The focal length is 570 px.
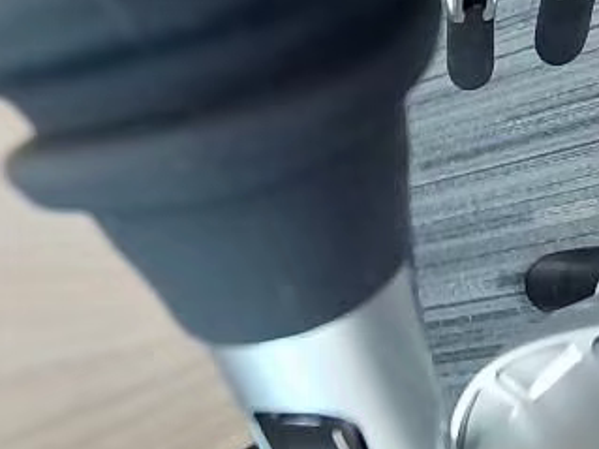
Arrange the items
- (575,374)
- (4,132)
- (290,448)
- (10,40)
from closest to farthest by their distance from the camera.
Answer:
(10,40) → (290,448) → (575,374) → (4,132)

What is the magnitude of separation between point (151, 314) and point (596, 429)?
35.6 centimetres

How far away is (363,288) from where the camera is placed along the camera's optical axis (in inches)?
2.46

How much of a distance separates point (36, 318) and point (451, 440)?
328 mm

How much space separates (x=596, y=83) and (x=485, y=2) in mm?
457

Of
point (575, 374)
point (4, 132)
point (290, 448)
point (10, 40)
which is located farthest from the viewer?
point (4, 132)

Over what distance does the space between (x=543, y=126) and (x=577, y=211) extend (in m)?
0.10

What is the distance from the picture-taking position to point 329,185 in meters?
0.06

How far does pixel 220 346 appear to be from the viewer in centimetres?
6.9

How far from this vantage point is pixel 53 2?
4.7 cm

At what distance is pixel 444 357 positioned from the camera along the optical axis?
2.036ft

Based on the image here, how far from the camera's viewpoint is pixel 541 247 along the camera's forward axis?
574mm

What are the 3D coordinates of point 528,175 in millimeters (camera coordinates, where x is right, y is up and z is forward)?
(246, 53, 582)

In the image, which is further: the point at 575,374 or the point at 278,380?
the point at 575,374

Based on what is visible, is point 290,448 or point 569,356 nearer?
point 290,448

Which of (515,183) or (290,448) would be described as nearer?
(290,448)

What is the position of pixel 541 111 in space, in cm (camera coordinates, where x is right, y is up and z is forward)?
(25.9, 12.2, 57.9)

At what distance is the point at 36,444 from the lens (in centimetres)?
33.7

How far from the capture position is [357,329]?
64 millimetres

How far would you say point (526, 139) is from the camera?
0.58m

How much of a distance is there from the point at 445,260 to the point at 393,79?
59.2 centimetres

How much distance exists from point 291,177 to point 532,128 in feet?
1.95

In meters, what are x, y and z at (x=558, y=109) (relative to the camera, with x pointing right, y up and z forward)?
(0.274, 0.122, 0.570)
